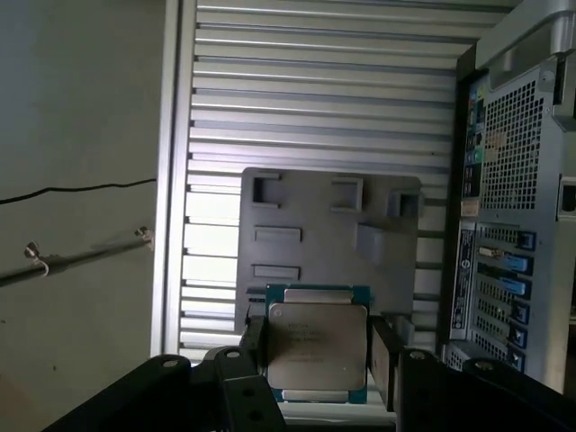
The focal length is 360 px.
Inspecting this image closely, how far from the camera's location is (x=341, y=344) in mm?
155

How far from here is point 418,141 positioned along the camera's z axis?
434mm

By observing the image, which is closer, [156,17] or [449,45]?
[449,45]

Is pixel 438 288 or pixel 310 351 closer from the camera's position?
pixel 310 351

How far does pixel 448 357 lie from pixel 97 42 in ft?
4.78

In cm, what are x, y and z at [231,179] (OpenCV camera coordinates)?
(-7.0, -5.0, 44.0)

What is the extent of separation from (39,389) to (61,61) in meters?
1.21

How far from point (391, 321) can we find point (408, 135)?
228 millimetres

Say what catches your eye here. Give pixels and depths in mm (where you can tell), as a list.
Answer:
- slatted table (315,90): 434 mm
- fixture plate (328,229): 433 mm
- computer case (513,226): 320 mm
- thin black cable (73,190)
- cpu (317,346): 155 mm

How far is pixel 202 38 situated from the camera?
43.4 cm

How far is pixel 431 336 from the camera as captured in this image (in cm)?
44.3

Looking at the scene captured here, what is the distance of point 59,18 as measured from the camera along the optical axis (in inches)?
49.74

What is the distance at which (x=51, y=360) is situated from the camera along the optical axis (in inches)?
51.36

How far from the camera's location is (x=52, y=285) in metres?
1.29

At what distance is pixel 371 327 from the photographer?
0.15 m

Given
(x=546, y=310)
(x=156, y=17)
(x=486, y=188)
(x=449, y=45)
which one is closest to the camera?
(x=546, y=310)

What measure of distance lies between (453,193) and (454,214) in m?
0.03

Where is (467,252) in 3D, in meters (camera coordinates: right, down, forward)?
(0.211, 0.038, 0.417)
